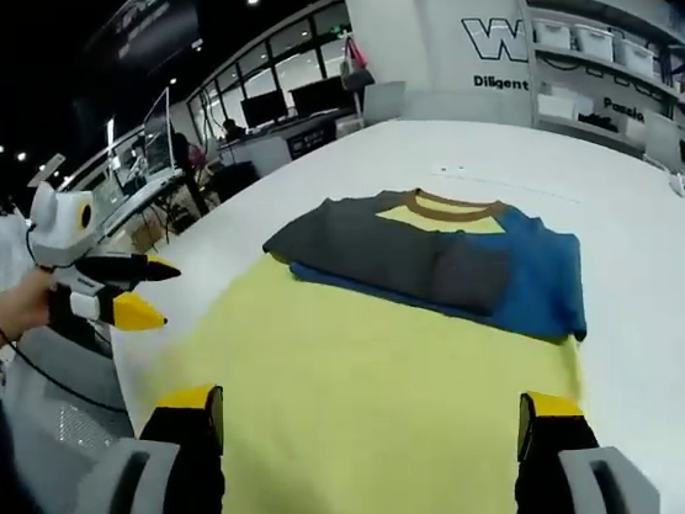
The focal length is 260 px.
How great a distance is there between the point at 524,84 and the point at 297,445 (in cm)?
275.8

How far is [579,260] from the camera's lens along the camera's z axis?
17.8cm

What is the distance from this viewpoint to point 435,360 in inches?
6.45

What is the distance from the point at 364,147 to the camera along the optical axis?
694 millimetres

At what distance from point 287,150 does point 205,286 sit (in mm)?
1972

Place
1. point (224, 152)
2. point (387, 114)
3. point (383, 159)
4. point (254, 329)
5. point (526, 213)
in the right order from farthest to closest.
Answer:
point (224, 152), point (387, 114), point (383, 159), point (526, 213), point (254, 329)

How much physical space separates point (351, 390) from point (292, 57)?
4.46m

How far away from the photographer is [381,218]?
1.078ft

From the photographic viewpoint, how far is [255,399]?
172mm

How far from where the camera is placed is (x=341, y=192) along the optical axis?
17.50 inches

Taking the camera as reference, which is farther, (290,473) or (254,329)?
(254,329)

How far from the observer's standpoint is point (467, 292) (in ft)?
0.65

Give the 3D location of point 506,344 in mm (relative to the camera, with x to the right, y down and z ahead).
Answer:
(119, 63, 154)

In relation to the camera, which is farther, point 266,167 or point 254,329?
point 266,167

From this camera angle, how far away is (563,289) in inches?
6.31

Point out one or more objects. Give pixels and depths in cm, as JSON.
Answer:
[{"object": "brown collar", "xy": [455, 203], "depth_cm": 32.5}]

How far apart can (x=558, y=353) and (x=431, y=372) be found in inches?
3.96

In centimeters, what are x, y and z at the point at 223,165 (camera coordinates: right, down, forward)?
(-139.4, -107.0, 267.5)
